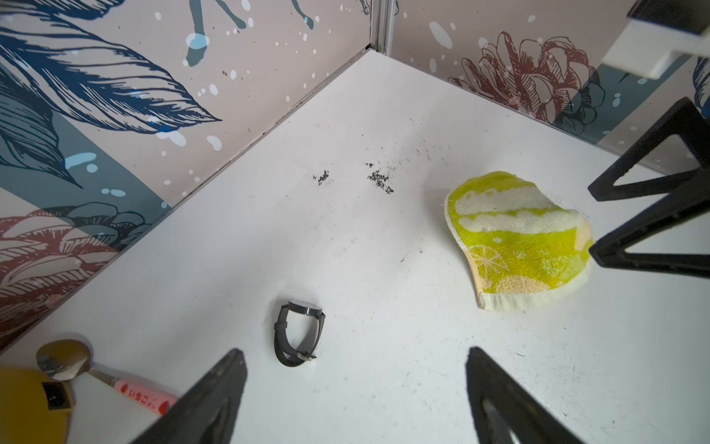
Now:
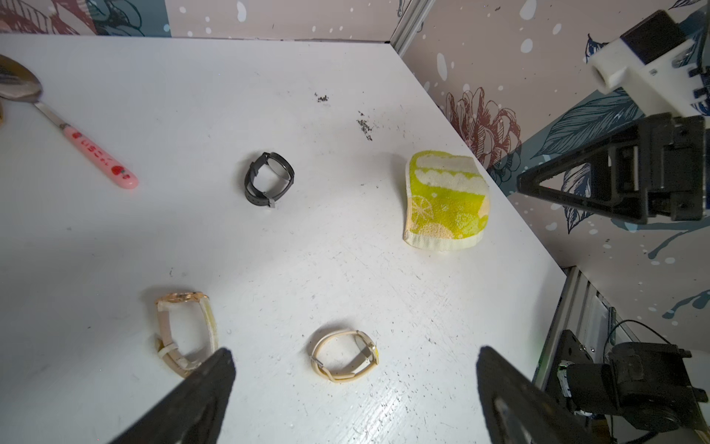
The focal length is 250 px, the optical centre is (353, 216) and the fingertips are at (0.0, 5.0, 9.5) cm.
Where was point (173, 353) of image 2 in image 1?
out of view
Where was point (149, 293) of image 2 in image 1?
out of view
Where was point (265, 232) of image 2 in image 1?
[317, 393]
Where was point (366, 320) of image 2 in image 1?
out of view
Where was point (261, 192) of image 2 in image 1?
[296, 351]
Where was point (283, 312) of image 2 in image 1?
out of view
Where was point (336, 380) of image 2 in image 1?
out of view
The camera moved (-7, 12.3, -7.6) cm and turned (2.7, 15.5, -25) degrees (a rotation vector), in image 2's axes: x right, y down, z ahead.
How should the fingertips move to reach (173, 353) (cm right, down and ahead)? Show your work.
Same point in image 1: out of view, so can't triangulate
Depth by eye: about 20.9 cm
Right of the camera: about -15.1 cm
Down from the camera: about 10.7 cm
From the fingertips = (right, down, depth) - fingertips = (-15.1, 10.7, 20.9) - (0.0, 5.0, 9.5) = (-15.1, 5.7, 11.4) cm
Between the fingers? no
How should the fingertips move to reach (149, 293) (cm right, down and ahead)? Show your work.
Same point in image 1: out of view, so can't triangulate
Depth by eye: about 23.0 cm
Right of the camera: about -18.8 cm
Down from the camera: about 6.6 cm
From the fingertips = (right, down, depth) - fingertips = (-18.8, 6.6, 23.0) - (0.0, 5.0, 9.5) = (-18.8, 1.6, 13.5) cm
Between the fingers? no
